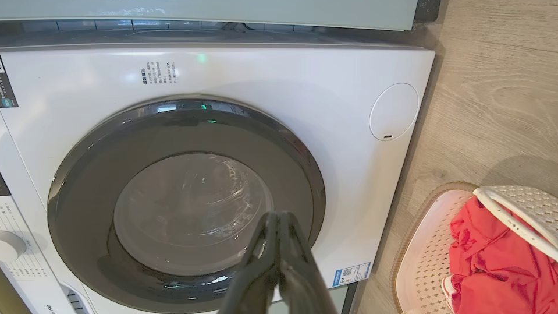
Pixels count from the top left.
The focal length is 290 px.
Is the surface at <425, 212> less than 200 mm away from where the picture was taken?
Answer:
no
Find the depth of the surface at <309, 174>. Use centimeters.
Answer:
It's about 52.7 cm away.
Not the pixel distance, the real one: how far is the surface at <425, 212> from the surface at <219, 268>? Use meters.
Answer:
~0.438 m
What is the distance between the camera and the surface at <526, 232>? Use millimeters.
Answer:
I'd estimate 279 mm.
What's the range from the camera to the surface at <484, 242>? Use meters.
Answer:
The camera is 0.396 m from the surface at <484, 242>.
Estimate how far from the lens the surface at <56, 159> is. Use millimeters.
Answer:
It's roughly 433 mm from the lens.
